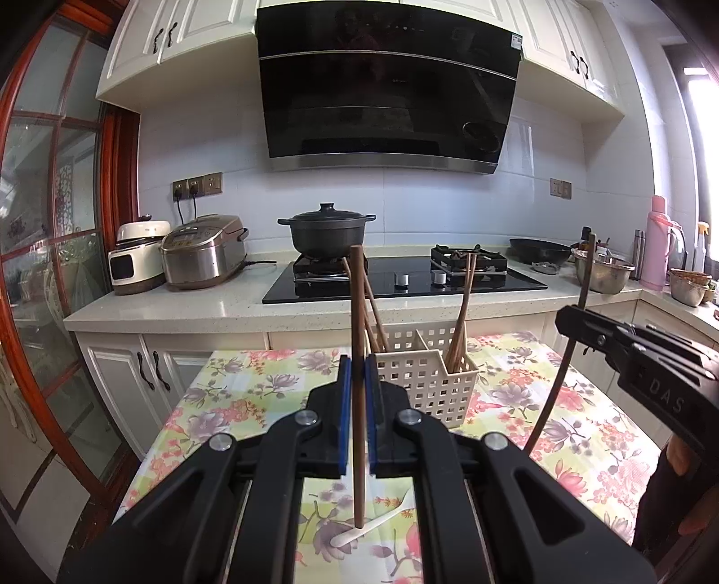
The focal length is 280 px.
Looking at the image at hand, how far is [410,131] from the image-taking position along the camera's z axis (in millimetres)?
862

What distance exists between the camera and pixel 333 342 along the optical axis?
617mm

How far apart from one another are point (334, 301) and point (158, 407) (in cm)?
67.6

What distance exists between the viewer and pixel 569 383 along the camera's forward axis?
42.0 centimetres

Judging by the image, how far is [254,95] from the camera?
2.914ft

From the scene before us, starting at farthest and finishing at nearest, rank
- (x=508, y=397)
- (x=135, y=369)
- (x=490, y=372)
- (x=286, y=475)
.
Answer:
(x=135, y=369), (x=490, y=372), (x=508, y=397), (x=286, y=475)

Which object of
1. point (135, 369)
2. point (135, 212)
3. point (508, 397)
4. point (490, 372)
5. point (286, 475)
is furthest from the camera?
point (135, 212)

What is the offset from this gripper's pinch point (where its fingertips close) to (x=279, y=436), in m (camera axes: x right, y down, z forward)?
(-0.023, 0.007, -0.059)

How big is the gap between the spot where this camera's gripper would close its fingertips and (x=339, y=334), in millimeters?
484

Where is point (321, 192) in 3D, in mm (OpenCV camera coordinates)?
(-148, -418, 1060)

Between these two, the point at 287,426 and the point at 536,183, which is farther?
the point at 536,183

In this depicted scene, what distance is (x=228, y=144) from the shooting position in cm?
95.3

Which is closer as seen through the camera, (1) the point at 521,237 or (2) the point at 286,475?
(2) the point at 286,475

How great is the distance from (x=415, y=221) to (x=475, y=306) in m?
0.627

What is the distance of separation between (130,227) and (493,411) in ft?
3.816

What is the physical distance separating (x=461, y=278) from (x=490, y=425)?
505 millimetres

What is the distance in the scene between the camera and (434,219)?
113.0 cm

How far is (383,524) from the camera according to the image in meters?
0.229

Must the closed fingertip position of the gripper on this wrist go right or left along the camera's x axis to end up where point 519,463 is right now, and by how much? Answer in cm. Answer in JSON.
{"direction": "right", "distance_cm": 4.4}

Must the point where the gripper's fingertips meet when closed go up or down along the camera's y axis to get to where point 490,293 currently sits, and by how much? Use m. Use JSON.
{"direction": "up", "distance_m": 0.042}

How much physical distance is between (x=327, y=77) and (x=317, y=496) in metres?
1.034

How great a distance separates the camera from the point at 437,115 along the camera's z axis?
0.811 metres

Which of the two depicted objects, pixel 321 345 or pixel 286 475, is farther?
pixel 321 345

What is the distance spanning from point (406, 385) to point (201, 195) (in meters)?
1.137

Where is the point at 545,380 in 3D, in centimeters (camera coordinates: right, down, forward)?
(37.3, 16.9, 44.5)

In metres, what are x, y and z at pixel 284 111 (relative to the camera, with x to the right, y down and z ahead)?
(-0.249, -0.622, 0.764)

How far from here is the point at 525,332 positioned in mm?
644
